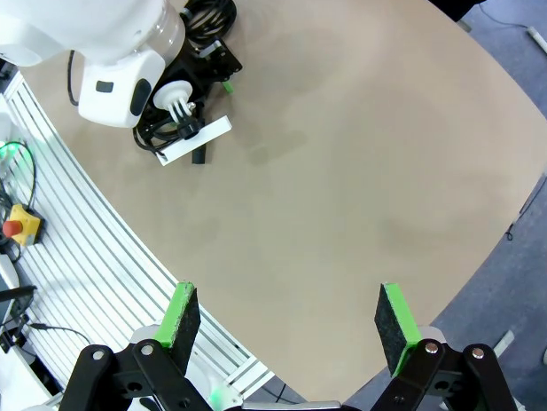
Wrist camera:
Query: Is the spot at pixel (319, 355) or the spot at pixel (40, 91) the nearer one? Reply in plain English.
Result: The spot at pixel (319, 355) sits closer.
Query: Along the viewing direction, how far away is the spot at pixel (335, 81)? Reply in plain English.
Result: 42.8 cm or so.
Query: How far is the spot at pixel (265, 172) from where the picture was taken? Reply in plain English.
Result: About 43.5 cm from the camera.
Query: Give the depth of the spot at pixel (237, 280) relative to the camera. Reply in plain English.
Result: Around 43.4 cm.
Query: I need the actual distance from the spot at pixel (265, 172) to the spot at pixel (40, 91), not the on-screen one. Reply in plain English.
Result: About 48.8 cm.
Query: What's the distance to the spot at pixel (199, 264) from the camera position? Reply in plain English.
Result: It's 44.0 cm away.
Query: depth from camera for the spot at pixel (344, 259)
Reply in plain English.
Result: The depth is 42.0 cm.
